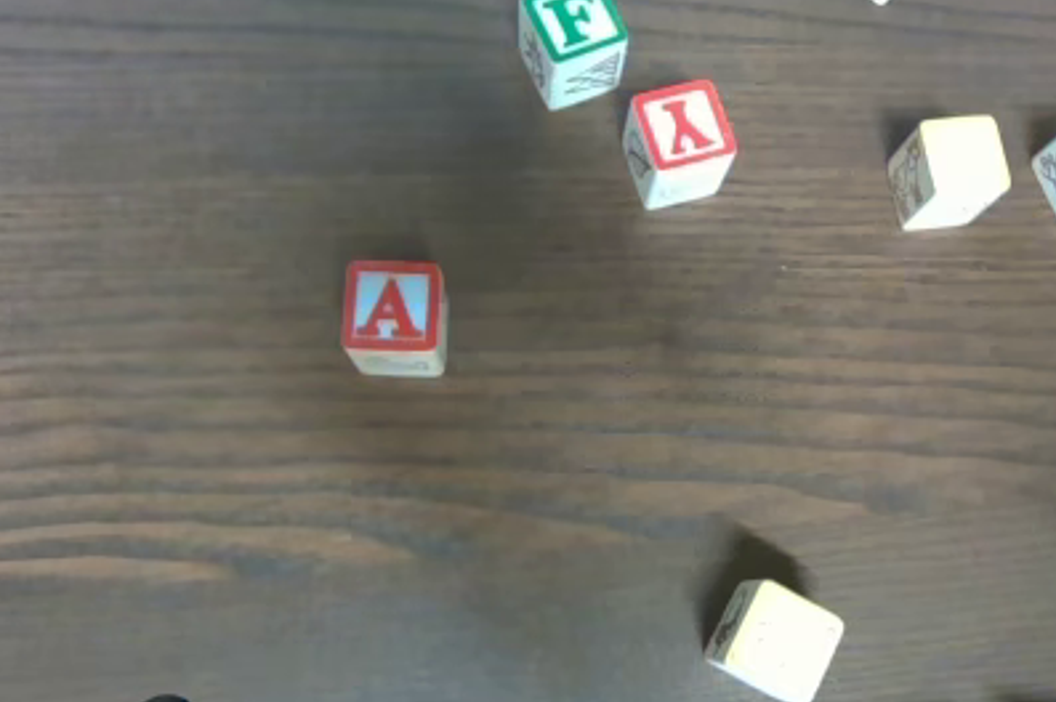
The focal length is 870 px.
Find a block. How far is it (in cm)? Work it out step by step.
Location: (780, 631)
Edge pixels: (725, 615), (827, 666)
Span in the image = sqrt((827 - 725)^2 + (666 - 615)^2) = 114 px
Real span: about 3.5 cm
Depth = focal length * real span / span in the image = 870 * 3.5 / 114 = 26.7 cm
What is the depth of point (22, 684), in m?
0.27
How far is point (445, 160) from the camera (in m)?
0.32
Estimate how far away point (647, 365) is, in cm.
31.4
